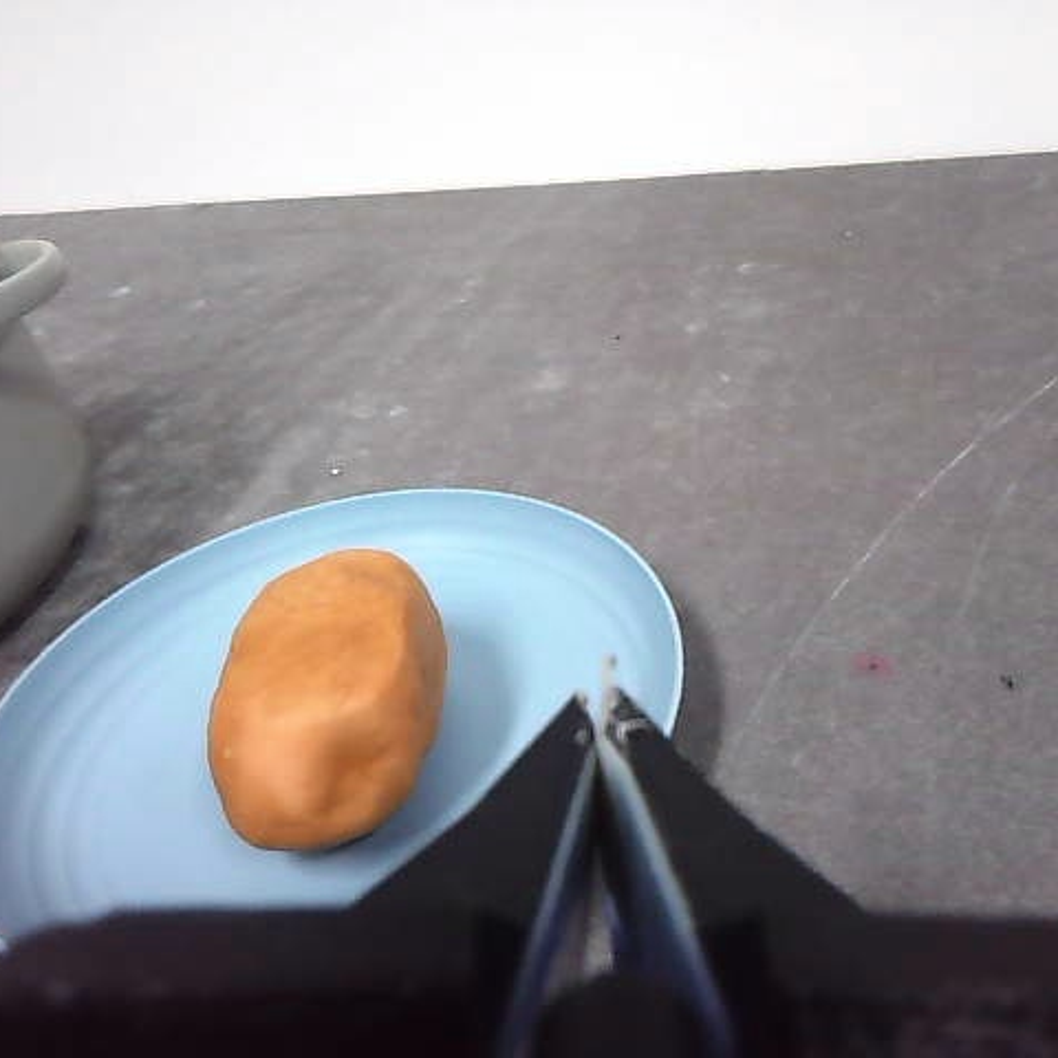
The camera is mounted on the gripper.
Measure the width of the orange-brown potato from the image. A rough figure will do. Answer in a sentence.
The width of the orange-brown potato is 0.05 meters.
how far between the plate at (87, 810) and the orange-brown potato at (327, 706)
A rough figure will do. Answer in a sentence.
distance from the plate at (87, 810) to the orange-brown potato at (327, 706) is roughly 0.10 meters
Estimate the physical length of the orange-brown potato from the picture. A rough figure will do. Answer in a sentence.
Along its longest axis, the orange-brown potato measures 0.08 meters.
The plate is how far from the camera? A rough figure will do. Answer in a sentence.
From the lens, the plate is about 0.28 meters away.
